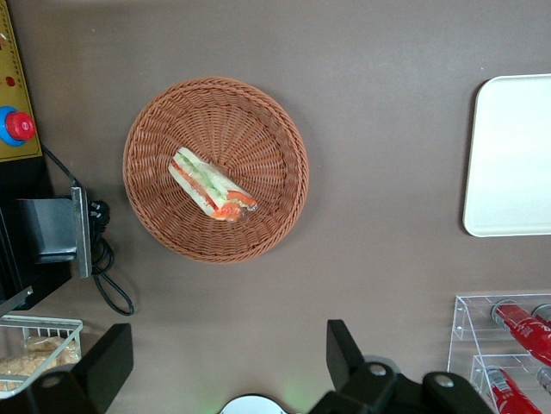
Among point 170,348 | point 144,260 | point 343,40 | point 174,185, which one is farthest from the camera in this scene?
point 170,348

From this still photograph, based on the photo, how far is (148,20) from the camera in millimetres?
512

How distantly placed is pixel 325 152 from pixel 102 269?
1.495 feet

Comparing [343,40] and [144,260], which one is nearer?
[343,40]

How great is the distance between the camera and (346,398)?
84 millimetres

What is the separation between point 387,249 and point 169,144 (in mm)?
423

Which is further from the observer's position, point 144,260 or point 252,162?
point 144,260

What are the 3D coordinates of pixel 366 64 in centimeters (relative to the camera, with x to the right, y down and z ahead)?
(13.8, -23.0, 52.1)

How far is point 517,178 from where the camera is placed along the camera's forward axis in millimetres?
561

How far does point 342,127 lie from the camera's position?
548 millimetres

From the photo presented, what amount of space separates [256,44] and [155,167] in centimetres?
25.8

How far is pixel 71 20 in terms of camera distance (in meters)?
0.515

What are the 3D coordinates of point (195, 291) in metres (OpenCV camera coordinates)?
(-0.157, 0.152, 0.638)

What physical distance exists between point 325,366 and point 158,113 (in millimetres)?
569

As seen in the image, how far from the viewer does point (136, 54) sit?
526 millimetres

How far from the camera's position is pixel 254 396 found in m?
0.689

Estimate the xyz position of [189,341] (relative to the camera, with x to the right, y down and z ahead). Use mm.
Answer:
(-177, 263, 670)

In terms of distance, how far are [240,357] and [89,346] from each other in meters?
0.310

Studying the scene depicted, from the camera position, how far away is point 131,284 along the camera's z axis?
639mm

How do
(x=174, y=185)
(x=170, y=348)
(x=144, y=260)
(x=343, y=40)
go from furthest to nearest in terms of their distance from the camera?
(x=170, y=348)
(x=144, y=260)
(x=174, y=185)
(x=343, y=40)

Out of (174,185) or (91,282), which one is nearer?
(174,185)

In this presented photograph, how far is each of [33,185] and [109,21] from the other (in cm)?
29.1

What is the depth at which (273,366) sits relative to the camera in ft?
2.234
